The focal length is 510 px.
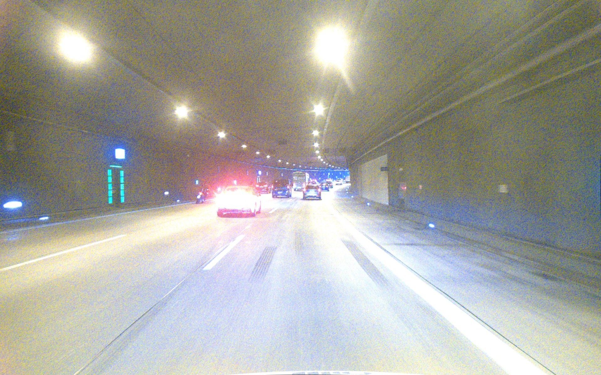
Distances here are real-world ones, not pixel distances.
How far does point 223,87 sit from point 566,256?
13.5 meters

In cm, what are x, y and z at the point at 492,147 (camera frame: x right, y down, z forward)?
(547, -102, 1475)

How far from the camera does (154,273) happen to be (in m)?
8.52

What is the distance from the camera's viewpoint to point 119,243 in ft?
41.6

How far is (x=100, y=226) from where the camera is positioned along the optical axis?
17485 mm

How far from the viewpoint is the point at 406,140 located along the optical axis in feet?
88.3

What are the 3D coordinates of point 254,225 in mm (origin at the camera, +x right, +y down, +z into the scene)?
(-1869, 1440, 18692)

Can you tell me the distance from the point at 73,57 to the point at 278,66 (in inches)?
236

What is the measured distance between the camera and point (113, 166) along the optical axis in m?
28.1

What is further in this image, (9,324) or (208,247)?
(208,247)

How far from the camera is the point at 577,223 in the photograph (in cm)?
1036

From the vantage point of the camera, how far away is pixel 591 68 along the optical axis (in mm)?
9624

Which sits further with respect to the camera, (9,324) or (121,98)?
(121,98)

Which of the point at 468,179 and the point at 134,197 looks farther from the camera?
the point at 134,197

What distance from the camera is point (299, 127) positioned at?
110 feet

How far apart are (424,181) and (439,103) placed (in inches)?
194

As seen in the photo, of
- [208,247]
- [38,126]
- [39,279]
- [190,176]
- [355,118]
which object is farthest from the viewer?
[190,176]

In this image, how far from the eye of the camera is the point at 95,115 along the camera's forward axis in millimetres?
24398

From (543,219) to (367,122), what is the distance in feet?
68.2

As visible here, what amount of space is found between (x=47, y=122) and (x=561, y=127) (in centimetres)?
1874

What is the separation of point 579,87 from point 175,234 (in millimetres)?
11211

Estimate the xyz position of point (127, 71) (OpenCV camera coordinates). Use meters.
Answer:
(-5.45, -3.31, 15.52)

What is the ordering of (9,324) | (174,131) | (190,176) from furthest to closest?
(190,176) → (174,131) → (9,324)
